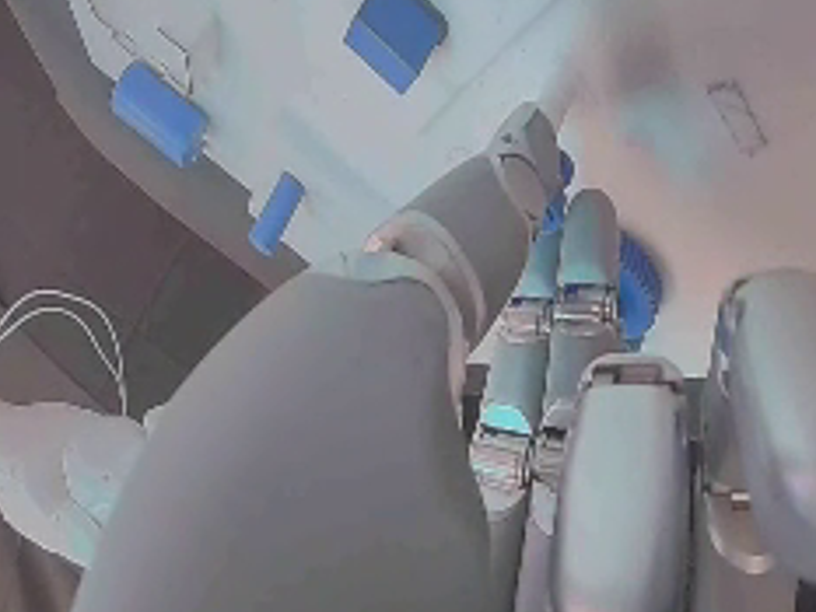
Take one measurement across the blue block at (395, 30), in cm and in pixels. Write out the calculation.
Actual size ~ 2.1 cm
Endpoints: (361, 7), (428, 53)
Size in pixels = sqrt((428 - 361)**2 + (53 - 7)**2) = 81 px
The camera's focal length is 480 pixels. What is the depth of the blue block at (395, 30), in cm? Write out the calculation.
Distance = focal length * actual size / size in pixels = 480 * 2.1 / 81 = 12.4 cm
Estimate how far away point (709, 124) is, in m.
0.110
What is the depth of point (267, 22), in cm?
17.1
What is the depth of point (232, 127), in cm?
27.8
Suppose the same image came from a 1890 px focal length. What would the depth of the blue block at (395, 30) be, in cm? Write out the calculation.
Distance = focal length * actual size / size in pixels = 1890 * 2.1 / 81 = 49.0 cm
